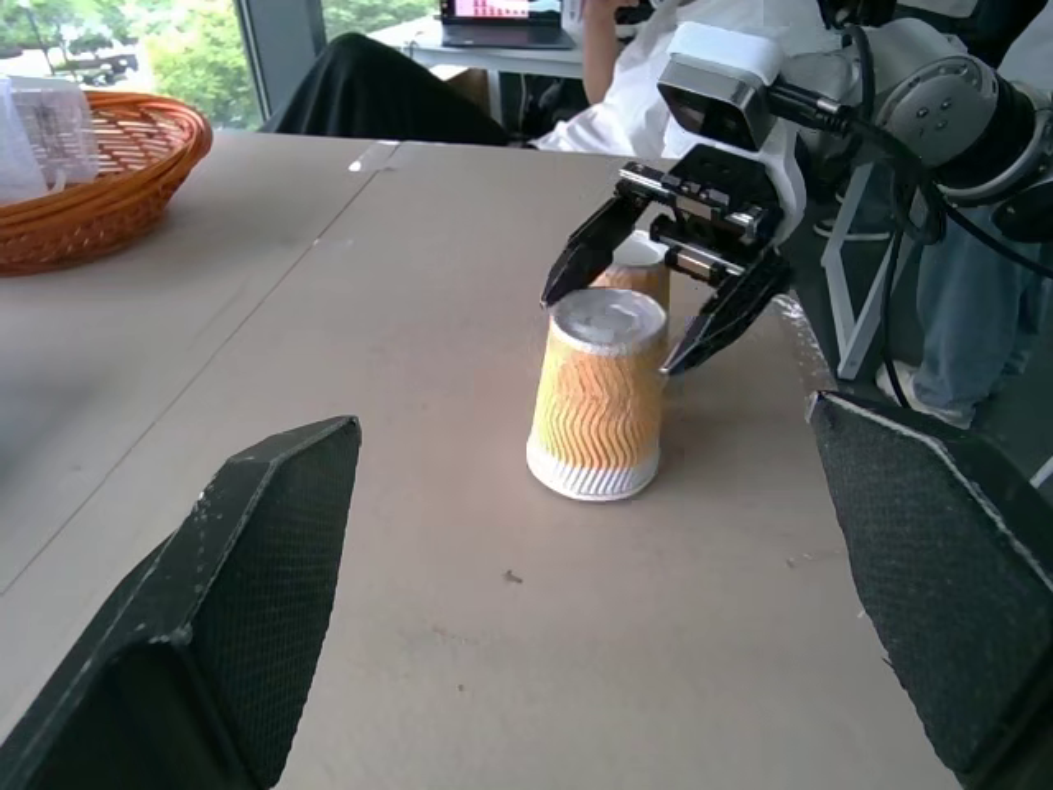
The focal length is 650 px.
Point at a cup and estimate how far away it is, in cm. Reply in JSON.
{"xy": [594, 451], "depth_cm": 30.2}
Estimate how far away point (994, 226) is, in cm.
36.8
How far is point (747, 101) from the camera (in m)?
0.260
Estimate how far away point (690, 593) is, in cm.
27.3
